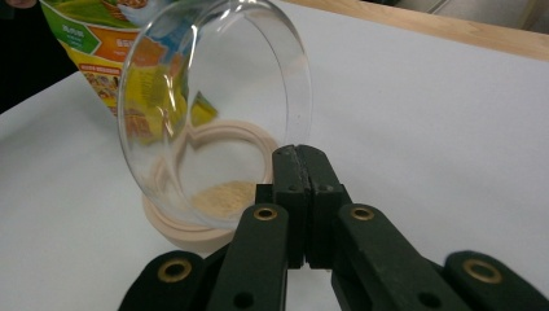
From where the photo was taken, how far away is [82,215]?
0.890 feet

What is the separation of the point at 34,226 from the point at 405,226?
33.9 cm

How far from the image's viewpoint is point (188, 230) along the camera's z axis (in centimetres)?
13.3

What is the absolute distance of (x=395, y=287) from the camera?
0.049 m

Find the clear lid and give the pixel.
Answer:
(214,110)

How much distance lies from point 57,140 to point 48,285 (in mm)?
193

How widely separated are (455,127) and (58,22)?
34.9 cm

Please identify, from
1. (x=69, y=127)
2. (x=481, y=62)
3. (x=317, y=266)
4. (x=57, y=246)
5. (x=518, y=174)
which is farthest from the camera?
(x=69, y=127)

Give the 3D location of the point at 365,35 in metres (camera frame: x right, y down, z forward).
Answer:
(0.121, -0.157, 0.369)

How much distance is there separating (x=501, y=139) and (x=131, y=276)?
0.322 meters

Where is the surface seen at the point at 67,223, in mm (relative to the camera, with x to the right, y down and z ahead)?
(-198, 66, 269)

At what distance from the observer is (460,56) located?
30.7cm

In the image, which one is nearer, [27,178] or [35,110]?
[27,178]

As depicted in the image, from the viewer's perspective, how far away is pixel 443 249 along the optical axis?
189mm

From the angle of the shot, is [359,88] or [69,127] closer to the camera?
[359,88]

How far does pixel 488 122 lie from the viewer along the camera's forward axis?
9.65 inches

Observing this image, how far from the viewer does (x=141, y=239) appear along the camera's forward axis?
24.2 centimetres

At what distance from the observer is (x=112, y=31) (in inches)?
8.93
